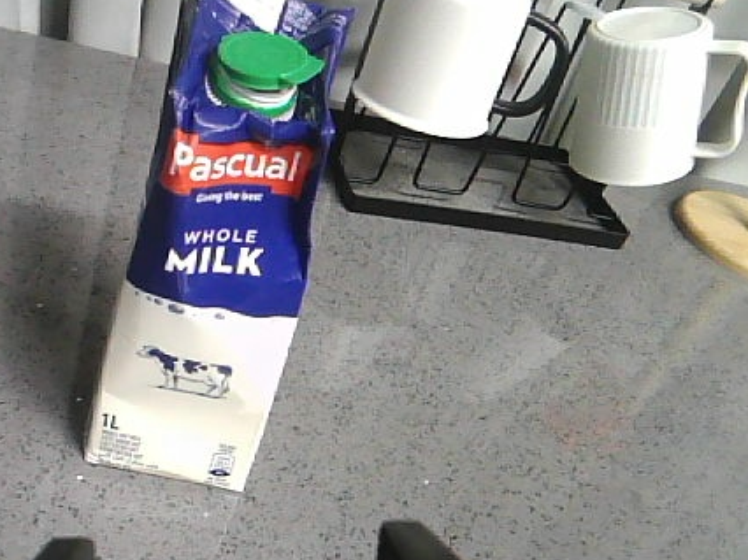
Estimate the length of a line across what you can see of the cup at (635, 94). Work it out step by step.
Physical size ≈ 11.1 cm
Edges: (574, 81), (741, 117)
Apparent size = sqrt((741 - 574)^2 + (117 - 81)^2) = 171 px
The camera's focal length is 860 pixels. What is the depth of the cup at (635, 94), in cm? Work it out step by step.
Depth = focal length * physical size / apparent size = 860 * 11.1 / 171 = 55.8 cm
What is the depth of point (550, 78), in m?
0.57
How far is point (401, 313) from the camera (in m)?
0.54
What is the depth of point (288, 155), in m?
0.29
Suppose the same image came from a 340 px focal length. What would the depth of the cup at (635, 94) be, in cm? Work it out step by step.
Depth = focal length * physical size / apparent size = 340 * 11.1 / 171 = 22.1 cm
